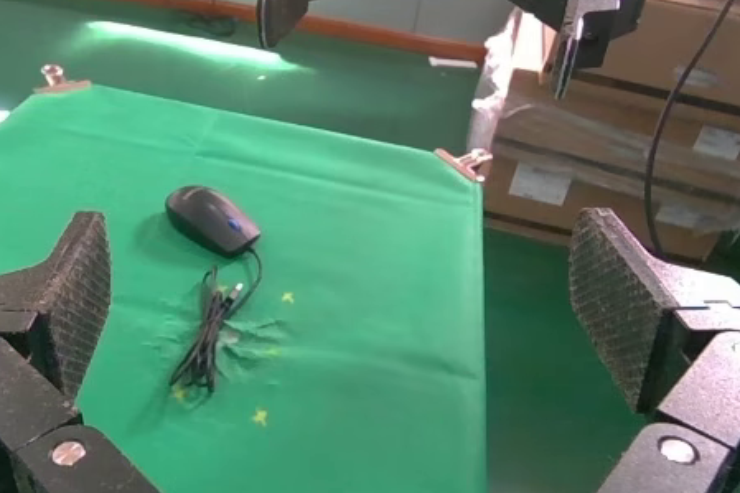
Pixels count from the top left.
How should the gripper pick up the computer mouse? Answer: Grip it gently by the sides of its body and lift slowly so the attached cable doesn't snag.
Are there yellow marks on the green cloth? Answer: Yes, there are a few small yellow marks on the cloth.
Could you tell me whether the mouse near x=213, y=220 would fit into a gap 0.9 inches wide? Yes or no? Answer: no
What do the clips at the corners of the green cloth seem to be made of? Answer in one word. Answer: Metal
